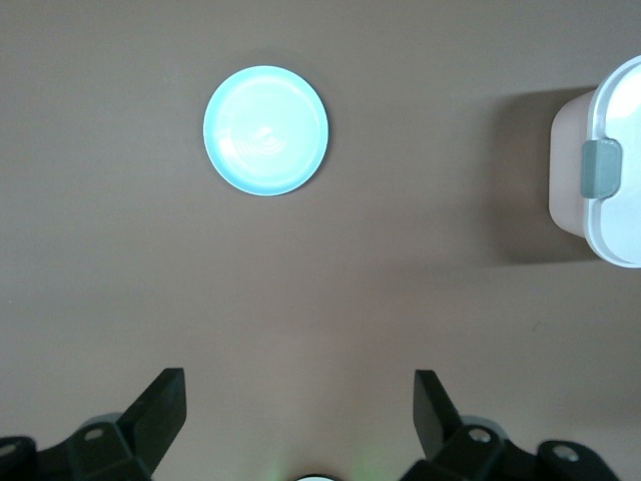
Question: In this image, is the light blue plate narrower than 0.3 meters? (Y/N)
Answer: Y

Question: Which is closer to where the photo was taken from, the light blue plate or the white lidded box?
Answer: the white lidded box

